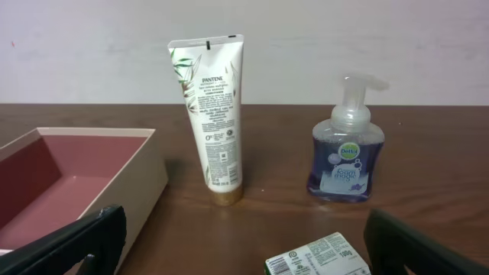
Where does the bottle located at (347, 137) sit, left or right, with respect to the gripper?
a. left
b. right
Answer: b. right
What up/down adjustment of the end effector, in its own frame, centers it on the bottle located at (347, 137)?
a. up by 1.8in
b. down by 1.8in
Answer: b. down by 1.8in
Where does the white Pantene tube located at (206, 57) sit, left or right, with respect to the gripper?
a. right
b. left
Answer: b. left
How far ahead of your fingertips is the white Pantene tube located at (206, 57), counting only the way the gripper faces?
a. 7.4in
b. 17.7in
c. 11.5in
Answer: a. 7.4in
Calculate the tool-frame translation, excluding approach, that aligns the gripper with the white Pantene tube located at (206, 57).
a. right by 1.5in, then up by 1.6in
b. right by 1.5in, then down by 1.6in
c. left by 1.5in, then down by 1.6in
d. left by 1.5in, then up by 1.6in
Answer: d. left by 1.5in, then up by 1.6in
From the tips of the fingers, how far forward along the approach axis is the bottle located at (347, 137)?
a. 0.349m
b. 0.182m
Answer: b. 0.182m
